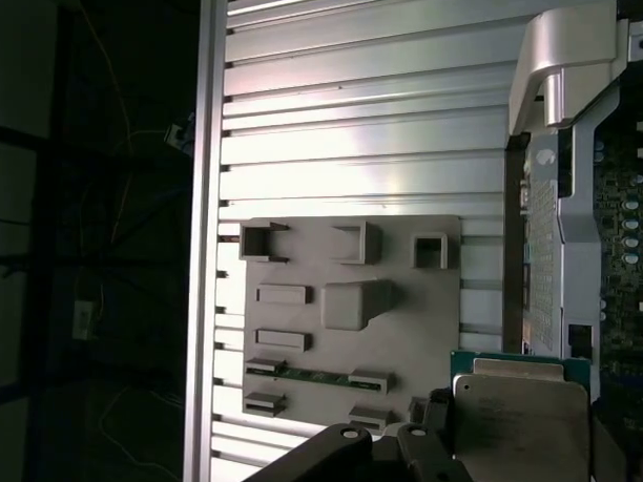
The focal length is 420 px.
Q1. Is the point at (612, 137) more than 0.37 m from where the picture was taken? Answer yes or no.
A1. no

